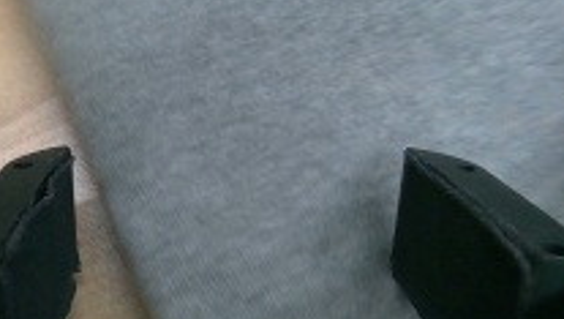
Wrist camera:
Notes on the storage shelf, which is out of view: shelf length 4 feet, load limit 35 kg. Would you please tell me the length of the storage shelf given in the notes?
4 feet
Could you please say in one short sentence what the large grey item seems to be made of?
It seems to be made of soft fabric.
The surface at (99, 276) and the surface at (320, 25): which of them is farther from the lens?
surface at (320, 25)
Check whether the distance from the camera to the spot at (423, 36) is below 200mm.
Yes.
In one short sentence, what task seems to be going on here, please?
The gripper seems to be handling a piece of grey cloth, though the exact goal isn't clear.
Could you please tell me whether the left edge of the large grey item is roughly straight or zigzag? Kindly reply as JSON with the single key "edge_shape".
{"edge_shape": "roughly straight"}
